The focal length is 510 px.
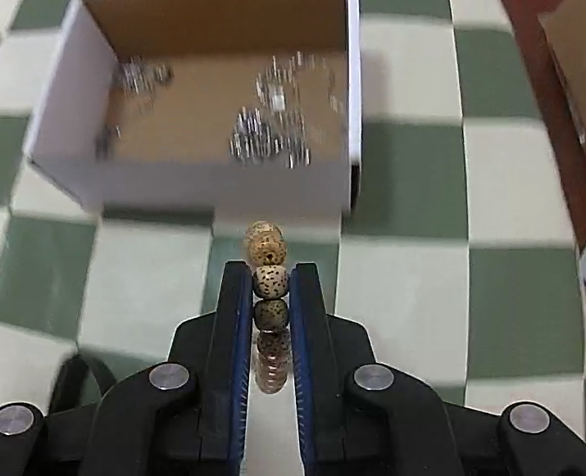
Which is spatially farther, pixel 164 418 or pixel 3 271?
pixel 3 271

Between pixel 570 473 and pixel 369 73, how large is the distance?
0.304 meters

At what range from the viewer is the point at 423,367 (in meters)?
0.269

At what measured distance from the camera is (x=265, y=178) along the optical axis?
25.3cm

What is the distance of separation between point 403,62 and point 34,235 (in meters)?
0.280

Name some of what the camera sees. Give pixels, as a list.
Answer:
- tan bead bracelet (270, 248)

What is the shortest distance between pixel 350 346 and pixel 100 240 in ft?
0.835

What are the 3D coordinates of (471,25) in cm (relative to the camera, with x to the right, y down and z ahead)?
(13.2, -14.9, 32.7)

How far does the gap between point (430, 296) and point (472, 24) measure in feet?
0.655

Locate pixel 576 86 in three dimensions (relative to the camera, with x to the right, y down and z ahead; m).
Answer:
(0.446, -0.216, 0.672)

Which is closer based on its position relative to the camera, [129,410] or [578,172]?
[129,410]

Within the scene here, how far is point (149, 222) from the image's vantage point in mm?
309

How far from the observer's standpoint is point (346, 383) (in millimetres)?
81

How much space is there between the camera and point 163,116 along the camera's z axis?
330 mm

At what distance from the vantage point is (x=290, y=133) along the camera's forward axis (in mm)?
316

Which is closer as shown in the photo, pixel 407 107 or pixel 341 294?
pixel 341 294

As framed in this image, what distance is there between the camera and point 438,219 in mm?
292

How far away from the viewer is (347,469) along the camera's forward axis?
0.069 m
